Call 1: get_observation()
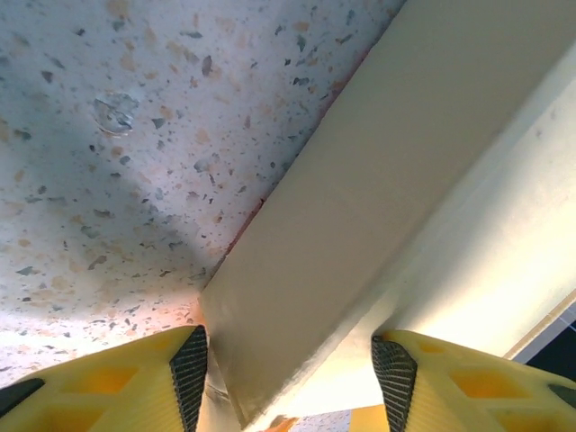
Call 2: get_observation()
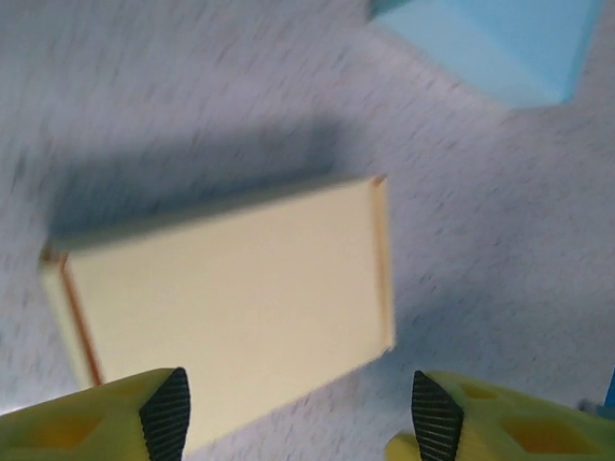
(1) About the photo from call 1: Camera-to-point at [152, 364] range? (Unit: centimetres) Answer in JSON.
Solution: {"value_cm": 7}
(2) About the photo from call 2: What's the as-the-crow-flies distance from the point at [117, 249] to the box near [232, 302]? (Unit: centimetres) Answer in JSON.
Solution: {"value_cm": 5}
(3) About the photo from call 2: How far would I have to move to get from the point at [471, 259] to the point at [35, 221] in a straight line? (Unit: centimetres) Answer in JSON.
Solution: {"value_cm": 29}
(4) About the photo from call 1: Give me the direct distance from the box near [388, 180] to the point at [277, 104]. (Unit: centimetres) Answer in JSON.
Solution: {"value_cm": 3}
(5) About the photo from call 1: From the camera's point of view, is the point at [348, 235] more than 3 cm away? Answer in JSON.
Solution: {"value": true}
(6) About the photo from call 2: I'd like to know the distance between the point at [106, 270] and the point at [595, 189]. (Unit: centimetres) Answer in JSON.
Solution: {"value_cm": 45}
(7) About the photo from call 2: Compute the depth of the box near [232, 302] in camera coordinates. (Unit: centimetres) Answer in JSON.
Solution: {"value_cm": 18}
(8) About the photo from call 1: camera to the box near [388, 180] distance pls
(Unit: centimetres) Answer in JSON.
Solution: {"value_cm": 7}
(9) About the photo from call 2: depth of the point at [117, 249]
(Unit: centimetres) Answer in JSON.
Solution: {"value_cm": 15}
